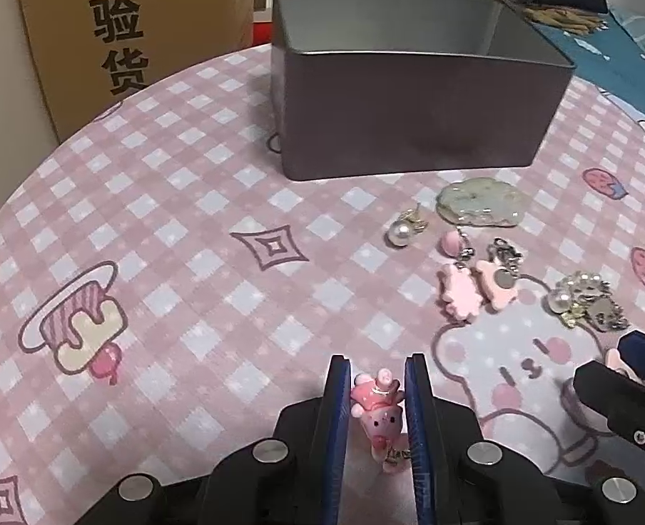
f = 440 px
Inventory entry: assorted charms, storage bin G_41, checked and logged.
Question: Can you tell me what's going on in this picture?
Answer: A black two-fingered gripper is holding a small pink animal-shaped charm above a checkered tablecloth, with other little charms and an open metal box nearby.

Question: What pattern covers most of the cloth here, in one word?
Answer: Checkered

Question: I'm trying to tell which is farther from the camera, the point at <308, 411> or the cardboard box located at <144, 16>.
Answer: The cardboard box located at <144, 16>

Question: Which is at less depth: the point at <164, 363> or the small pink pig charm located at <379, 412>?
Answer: The small pink pig charm located at <379, 412>

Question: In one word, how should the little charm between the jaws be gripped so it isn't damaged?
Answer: Gently

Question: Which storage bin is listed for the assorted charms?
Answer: Bin G_41

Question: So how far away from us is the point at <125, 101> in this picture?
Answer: 248mm

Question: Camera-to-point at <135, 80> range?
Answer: 788mm

